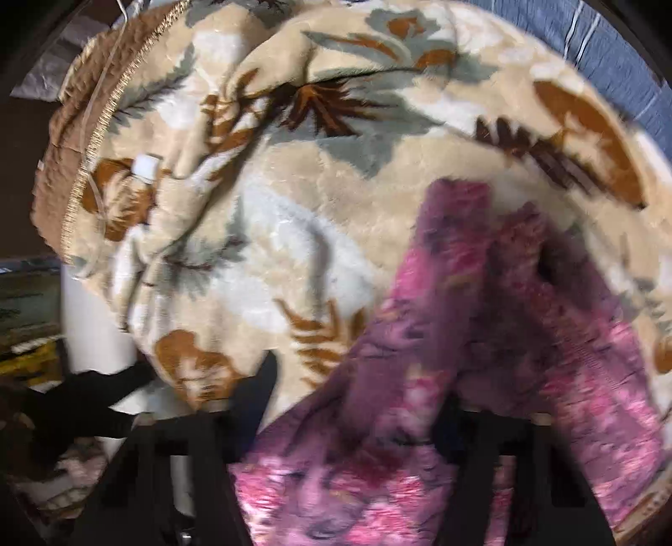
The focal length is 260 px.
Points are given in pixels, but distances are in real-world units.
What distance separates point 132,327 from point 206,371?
5.60 inches

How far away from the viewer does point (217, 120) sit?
0.461 ft

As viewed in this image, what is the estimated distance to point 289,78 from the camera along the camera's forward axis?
127 mm

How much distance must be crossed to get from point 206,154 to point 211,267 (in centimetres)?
8.4

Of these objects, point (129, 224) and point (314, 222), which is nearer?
point (314, 222)

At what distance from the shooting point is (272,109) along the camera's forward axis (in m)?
0.140

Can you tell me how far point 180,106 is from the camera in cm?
14.0

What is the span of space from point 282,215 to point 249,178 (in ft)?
0.125

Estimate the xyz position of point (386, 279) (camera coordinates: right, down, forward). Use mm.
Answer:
(25, -5, 138)

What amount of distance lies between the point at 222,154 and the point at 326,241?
0.103 metres

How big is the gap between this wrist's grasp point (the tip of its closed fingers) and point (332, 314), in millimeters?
28

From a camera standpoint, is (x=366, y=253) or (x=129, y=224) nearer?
(x=366, y=253)

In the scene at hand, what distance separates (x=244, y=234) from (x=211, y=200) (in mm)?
51

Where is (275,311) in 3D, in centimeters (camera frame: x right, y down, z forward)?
(-4.0, 1.5, 15.4)

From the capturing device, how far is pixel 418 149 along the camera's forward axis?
4.78 inches

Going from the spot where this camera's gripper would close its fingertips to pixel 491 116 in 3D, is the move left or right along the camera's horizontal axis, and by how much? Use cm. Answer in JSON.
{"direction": "right", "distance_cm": 8.8}

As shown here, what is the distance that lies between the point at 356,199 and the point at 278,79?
4.11 inches

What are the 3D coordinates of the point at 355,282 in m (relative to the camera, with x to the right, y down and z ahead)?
(0.009, -0.003, 0.141)

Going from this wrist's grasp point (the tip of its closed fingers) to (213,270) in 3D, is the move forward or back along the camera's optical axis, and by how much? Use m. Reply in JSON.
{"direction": "forward", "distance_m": 0.039}

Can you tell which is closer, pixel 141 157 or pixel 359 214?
pixel 359 214

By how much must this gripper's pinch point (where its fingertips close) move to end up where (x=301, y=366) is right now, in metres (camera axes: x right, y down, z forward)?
(-0.025, 0.014, 0.029)

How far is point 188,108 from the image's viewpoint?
140 millimetres

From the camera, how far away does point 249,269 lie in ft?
0.496

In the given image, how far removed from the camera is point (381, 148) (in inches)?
4.94

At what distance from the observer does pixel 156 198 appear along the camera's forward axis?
0.524 feet
